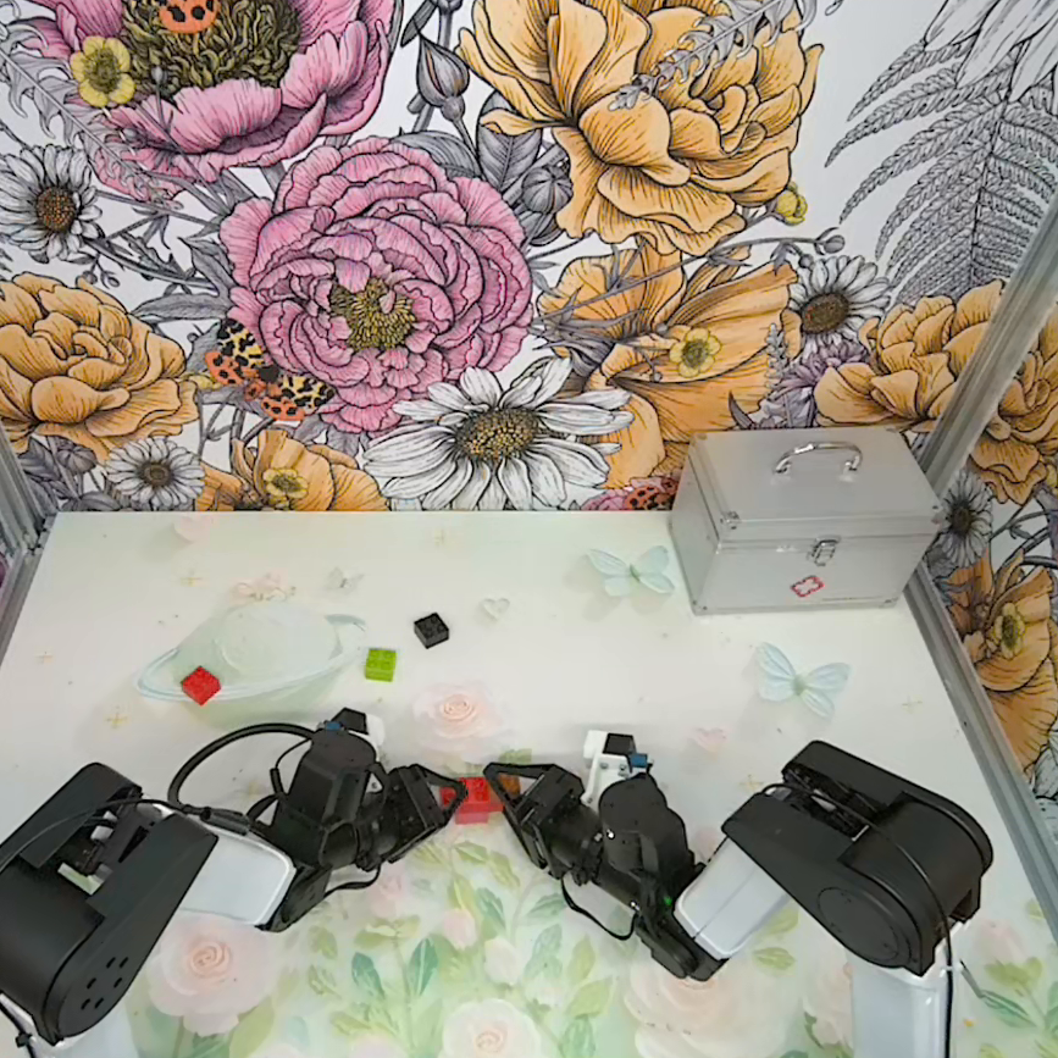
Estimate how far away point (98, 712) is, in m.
1.052
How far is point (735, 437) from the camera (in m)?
1.171
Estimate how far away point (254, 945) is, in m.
0.881
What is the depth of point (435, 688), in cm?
107.4
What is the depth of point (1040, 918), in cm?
90.7
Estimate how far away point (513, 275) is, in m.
1.003
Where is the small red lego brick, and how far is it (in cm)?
(200, 683), 106.6 cm
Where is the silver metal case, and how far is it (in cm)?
(802, 519), 105.3 cm
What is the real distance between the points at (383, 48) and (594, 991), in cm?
88.2
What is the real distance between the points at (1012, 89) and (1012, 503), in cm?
43.6
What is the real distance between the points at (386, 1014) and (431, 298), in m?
0.737
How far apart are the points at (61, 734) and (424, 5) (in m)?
0.814
